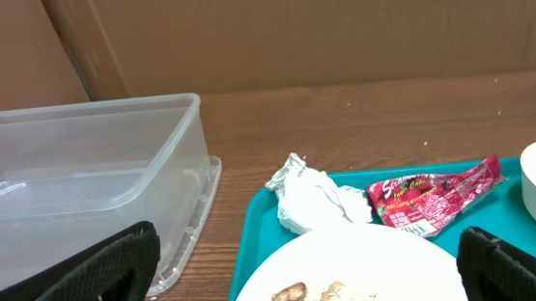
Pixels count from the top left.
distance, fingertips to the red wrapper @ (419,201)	9.3 inches.
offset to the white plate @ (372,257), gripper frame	Right 2.0 inches, then down 5.3 inches, then forward 4.5 inches.
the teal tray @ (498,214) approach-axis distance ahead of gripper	6.4 inches.
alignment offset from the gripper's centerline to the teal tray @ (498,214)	Right 7.2 inches, then down 5.3 inches.
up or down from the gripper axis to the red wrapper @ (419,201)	Down.
